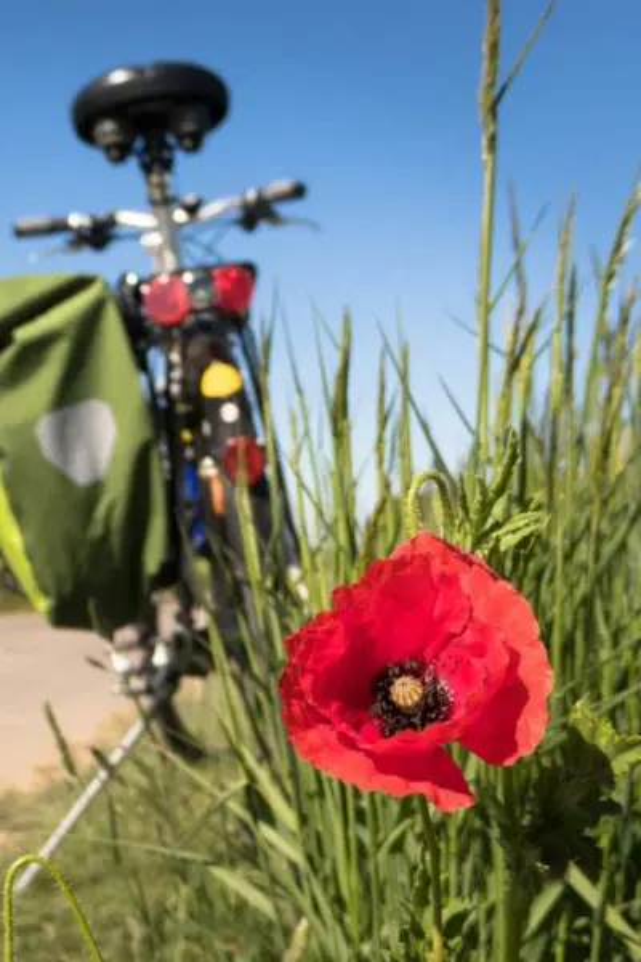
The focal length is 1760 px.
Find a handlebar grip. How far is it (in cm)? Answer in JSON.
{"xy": [40, 226], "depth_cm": 300.5}
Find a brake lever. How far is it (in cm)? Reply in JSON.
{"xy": [270, 217], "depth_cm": 300.0}
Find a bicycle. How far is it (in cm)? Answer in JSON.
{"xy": [191, 361], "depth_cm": 253.3}
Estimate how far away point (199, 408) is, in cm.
253.8
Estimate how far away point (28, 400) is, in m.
2.213
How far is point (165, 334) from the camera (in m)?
2.558
